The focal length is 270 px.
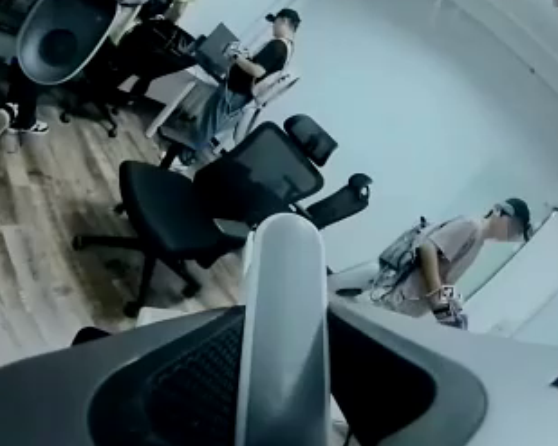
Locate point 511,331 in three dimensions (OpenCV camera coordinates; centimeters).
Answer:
(172.1, 89.6, 165.3)

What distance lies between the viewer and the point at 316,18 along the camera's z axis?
8.843ft

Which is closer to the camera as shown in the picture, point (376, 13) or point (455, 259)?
point (455, 259)

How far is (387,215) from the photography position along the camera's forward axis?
285.5 cm

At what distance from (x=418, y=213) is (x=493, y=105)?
1482 mm

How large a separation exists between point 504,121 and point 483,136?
317mm

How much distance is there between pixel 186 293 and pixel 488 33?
3837 mm

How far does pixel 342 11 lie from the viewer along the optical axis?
2.587 m

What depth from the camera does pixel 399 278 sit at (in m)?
1.464

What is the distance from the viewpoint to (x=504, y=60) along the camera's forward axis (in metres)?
2.117

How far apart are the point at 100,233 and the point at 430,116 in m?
3.073

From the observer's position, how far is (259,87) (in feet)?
6.299

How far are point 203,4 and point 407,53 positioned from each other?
225.2cm

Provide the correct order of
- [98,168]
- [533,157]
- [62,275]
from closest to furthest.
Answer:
1. [62,275]
2. [98,168]
3. [533,157]

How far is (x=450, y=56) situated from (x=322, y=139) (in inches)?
92.00

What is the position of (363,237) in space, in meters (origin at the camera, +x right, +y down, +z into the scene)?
(0.942, 0.177, 2.984)

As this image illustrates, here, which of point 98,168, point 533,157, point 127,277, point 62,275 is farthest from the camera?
point 533,157

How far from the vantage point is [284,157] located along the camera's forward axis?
1405mm

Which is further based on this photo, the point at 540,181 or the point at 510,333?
the point at 540,181

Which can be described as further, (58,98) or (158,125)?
(158,125)

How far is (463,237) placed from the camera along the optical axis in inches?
50.55

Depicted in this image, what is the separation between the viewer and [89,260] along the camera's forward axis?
1141 mm

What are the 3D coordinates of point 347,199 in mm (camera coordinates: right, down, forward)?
(546, -179, 2125)
